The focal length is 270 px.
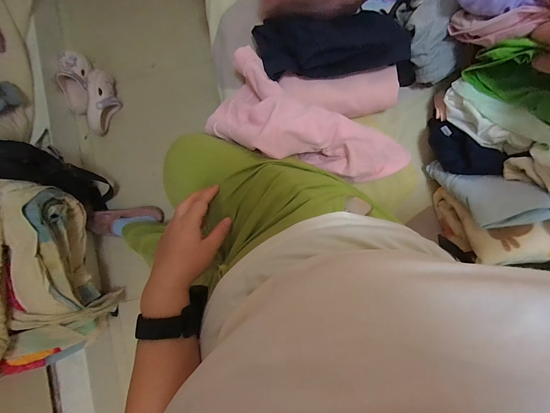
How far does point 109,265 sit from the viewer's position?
97.0 cm

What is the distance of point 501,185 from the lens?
1.397 feet

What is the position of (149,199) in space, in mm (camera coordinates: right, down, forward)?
(-486, -28, 1041)

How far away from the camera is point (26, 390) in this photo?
72.3 cm

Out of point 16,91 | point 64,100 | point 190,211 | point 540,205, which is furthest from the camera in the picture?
point 64,100

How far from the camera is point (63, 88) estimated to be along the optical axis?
2.960 ft

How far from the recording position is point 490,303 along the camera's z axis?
0.127 m

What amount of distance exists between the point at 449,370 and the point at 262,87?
1.481 feet

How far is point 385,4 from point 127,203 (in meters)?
0.982

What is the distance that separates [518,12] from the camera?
1.211ft

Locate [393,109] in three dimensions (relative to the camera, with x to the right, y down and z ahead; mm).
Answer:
(237, -193, 535)

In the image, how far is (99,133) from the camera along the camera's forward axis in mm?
909

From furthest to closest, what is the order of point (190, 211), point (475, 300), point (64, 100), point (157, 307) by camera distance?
point (64, 100) → point (190, 211) → point (157, 307) → point (475, 300)

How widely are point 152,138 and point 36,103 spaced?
0.331 meters

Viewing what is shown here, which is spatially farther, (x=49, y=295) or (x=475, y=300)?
(x=49, y=295)

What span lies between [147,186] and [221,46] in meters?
0.662

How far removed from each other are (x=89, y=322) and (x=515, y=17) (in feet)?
3.776

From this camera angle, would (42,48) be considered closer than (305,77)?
No

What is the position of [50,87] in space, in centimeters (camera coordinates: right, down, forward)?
(-72.0, -38.0, 85.9)

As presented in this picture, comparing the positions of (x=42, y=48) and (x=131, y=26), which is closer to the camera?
(x=42, y=48)

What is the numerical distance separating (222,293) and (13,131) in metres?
0.844

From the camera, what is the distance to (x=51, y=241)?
66.9 centimetres

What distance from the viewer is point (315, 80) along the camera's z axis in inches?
18.51
